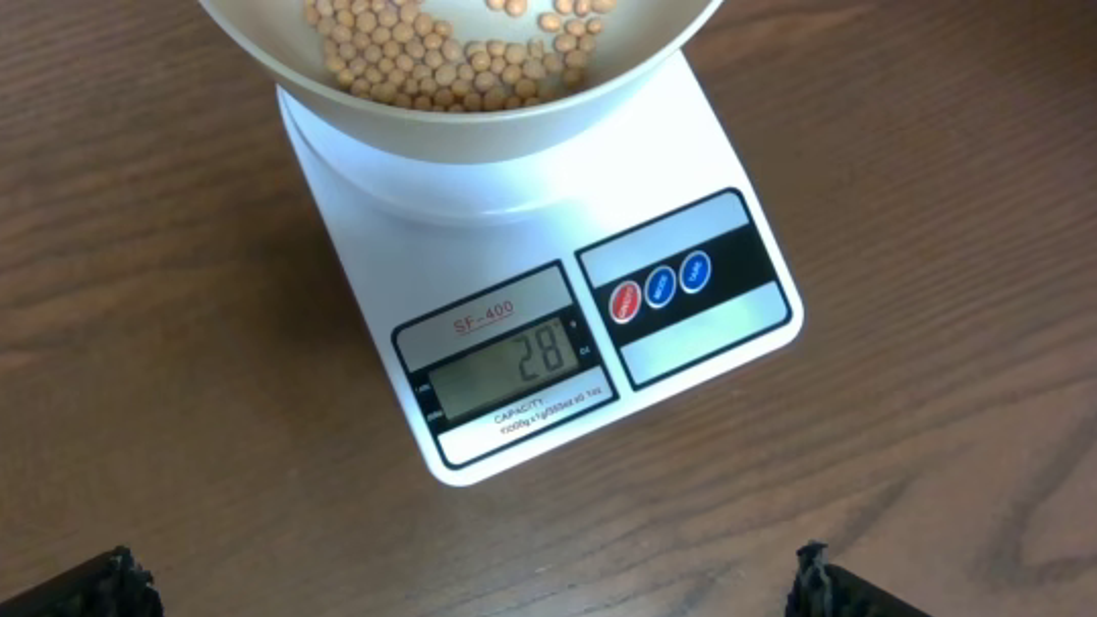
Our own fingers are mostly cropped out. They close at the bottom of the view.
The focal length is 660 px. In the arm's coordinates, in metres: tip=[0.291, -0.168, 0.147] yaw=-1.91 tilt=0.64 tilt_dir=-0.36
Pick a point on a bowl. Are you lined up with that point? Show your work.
Bowl: pixel (536, 125)
Where the gripper would land if it went straight down: (466, 534)
Error right in the image ~ 0.016 m
Error up in the image ~ 0.110 m
Image right, in the arm's axes = (cos(yaw), sin(yaw)) = (cos(-1.91), sin(-1.91)) = (-0.333, -0.943)
Image up, in the arm's axes = (-sin(yaw), cos(yaw)) = (0.943, -0.333)
Move = error right * image right + error up * image up = 0.016 * (-0.333, -0.943) + 0.110 * (0.943, -0.333) = (0.098, -0.052) m
New position = tip + move = (0.291, -0.168) + (0.098, -0.052) = (0.389, -0.220) m
Distance to move = sqrt(0.098**2 + (-0.052)**2) = 0.111 m
Lined up (within 0.02 m)? 0.111 >= 0.02, so no
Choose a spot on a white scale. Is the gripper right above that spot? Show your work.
White scale: pixel (572, 277)
Where the gripper would land if it went straight down: (466, 534)
Error right in the image ~ 0.038 m
Error up in the image ~ 0.094 m
Image right, in the arm's axes = (cos(yaw), sin(yaw)) = (cos(-1.91), sin(-1.91)) = (-0.333, -0.943)
Image up, in the arm's axes = (-sin(yaw), cos(yaw)) = (0.943, -0.333)
Move = error right * image right + error up * image up = 0.038 * (-0.333, -0.943) + 0.094 * (0.943, -0.333) = (0.076, -0.067) m
New position = tip + move = (0.291, -0.168) + (0.076, -0.067) = (0.367, -0.235) m
Distance to move = sqrt(0.076**2 + (-0.067)**2) = 0.101 m
Lined up (within 0.02 m)? 0.101 >= 0.02, so no
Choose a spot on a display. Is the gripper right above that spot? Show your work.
Display: pixel (532, 357)
Where the gripper would land if it went straight down: (466, 534)
Error right in the image ~ 0.023 m
Error up in the image ~ 0.064 m
Image right, in the arm's axes = (cos(yaw), sin(yaw)) = (cos(-1.91), sin(-1.91)) = (-0.333, -0.943)
Image up, in the arm's axes = (-sin(yaw), cos(yaw)) = (0.943, -0.333)
Move = error right * image right + error up * image up = 0.023 * (-0.333, -0.943) + 0.064 * (0.943, -0.333) = (0.053, -0.043) m
New position = tip + move = (0.291, -0.168) + (0.053, -0.043) = (0.344, -0.211) m
Distance to move = sqrt(0.053**2 + (-0.043)**2) = 0.068 m
Lined up (within 0.02 m)? 0.068 >= 0.02, so no
